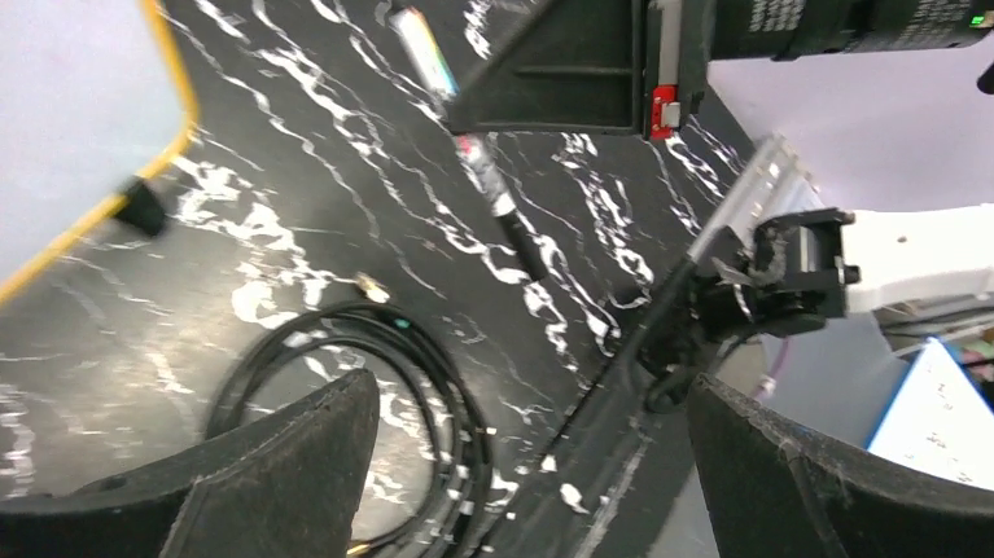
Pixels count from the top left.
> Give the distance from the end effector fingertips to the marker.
156 millimetres
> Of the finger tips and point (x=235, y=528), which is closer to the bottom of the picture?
Point (x=235, y=528)
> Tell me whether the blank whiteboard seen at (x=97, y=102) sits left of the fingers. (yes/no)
Yes
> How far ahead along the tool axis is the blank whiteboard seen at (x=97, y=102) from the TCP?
148 millimetres
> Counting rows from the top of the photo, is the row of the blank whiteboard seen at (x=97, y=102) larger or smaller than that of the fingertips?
Smaller
